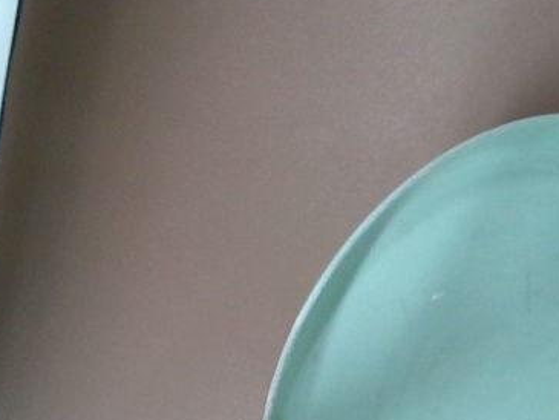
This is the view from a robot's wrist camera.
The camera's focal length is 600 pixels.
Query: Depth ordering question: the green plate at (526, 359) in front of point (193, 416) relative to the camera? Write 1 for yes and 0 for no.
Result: 1
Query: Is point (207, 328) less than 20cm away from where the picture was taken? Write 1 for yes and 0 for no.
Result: 0
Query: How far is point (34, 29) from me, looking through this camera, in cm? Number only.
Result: 39.9
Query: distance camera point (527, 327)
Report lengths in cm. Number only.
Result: 19.8
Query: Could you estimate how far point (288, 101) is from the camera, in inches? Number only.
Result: 13.7
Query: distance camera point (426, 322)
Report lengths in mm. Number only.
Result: 184
